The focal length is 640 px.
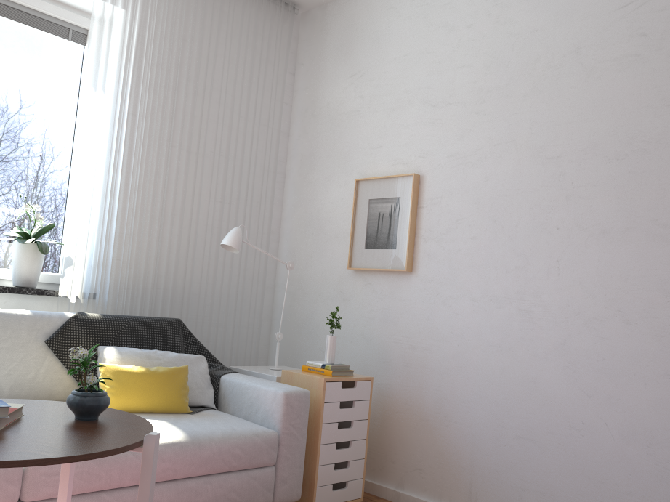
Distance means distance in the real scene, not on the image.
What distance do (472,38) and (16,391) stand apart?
2717 mm

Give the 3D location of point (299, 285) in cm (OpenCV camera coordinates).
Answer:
(-23, 22, 403)

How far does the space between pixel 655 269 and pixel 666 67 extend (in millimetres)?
831

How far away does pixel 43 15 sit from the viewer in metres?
3.39

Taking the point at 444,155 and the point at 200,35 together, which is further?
the point at 200,35

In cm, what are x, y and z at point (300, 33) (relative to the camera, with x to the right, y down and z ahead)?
(-23, -145, 433)

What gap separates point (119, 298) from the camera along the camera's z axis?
11.0 feet

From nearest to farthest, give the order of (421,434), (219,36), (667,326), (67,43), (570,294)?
1. (667,326)
2. (570,294)
3. (421,434)
4. (67,43)
5. (219,36)

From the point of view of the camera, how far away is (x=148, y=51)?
346 centimetres

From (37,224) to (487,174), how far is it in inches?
90.7

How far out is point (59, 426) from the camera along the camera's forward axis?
1.38 meters

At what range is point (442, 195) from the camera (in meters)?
3.35

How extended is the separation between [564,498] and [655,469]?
41 centimetres

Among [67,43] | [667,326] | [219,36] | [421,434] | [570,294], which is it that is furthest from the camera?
[219,36]

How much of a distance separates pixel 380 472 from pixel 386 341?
27.3 inches

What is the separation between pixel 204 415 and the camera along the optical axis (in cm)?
276

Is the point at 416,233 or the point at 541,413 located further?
the point at 416,233

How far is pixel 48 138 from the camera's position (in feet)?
11.2

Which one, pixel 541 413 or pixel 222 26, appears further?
pixel 222 26

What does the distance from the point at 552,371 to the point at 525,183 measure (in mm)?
873

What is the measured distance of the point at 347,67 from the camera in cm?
397

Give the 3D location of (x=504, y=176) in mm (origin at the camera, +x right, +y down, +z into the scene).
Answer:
(815, -356, 3104)

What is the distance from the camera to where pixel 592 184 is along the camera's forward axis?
2.80m
